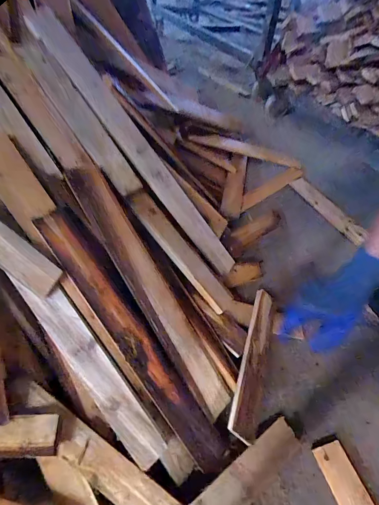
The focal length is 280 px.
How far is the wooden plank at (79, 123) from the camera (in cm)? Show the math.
Edges: (24, 38), (132, 192)
Physical size ≈ 36.4 cm
Apparent size = √((132 − 24)² + (192 − 38)²) = 188 px
Distance = focal length × physical size ÷ apparent size = 280 × 36.4 ÷ 188 = 54.2 cm
